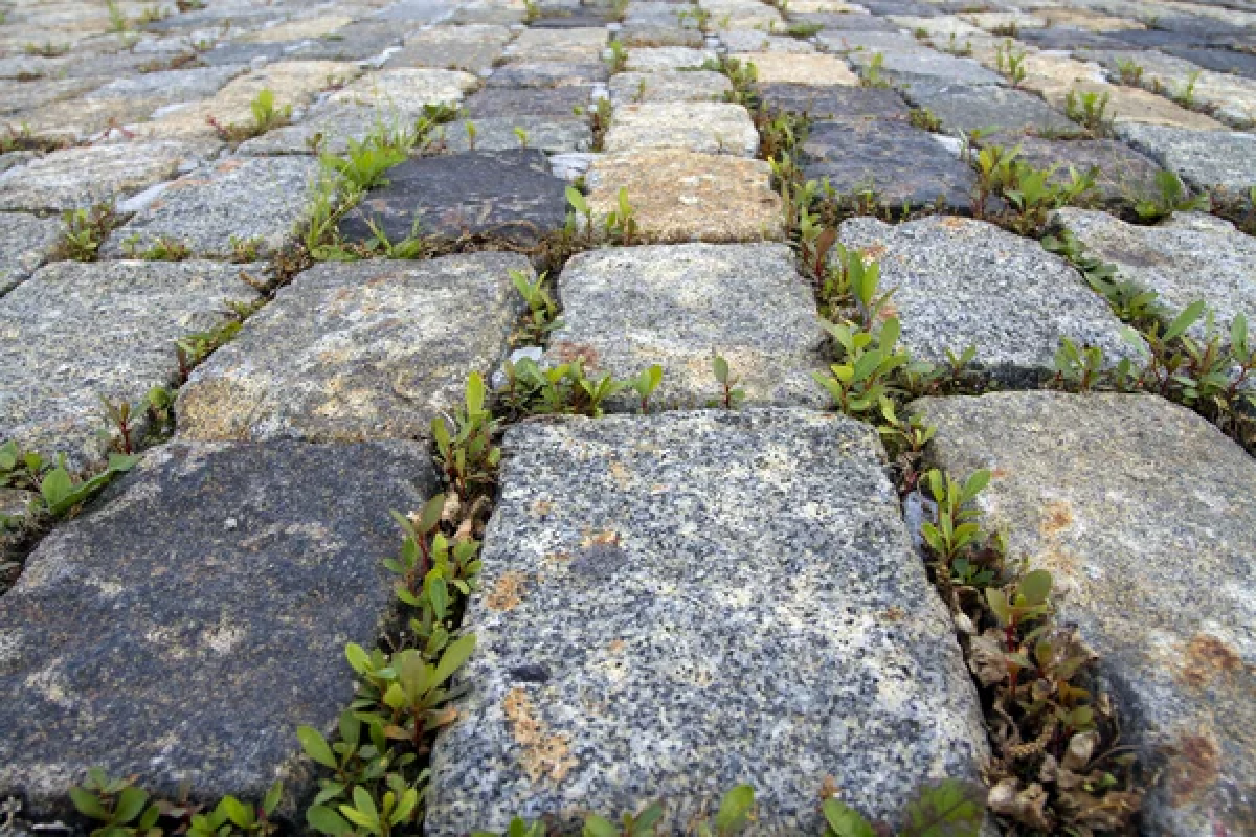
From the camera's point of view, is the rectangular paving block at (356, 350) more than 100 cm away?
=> no
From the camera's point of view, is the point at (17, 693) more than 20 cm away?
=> yes
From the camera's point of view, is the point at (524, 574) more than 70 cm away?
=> no
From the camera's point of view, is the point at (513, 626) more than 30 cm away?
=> yes
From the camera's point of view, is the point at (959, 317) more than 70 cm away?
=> no
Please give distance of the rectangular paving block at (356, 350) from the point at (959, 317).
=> 0.297 m
